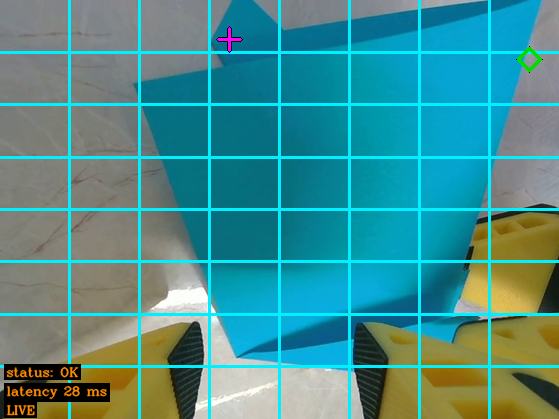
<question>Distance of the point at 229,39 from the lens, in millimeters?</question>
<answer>about 92 mm</answer>
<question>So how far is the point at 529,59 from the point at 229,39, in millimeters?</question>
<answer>about 171 mm</answer>
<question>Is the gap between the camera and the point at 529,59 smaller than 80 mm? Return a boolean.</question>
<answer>false</answer>
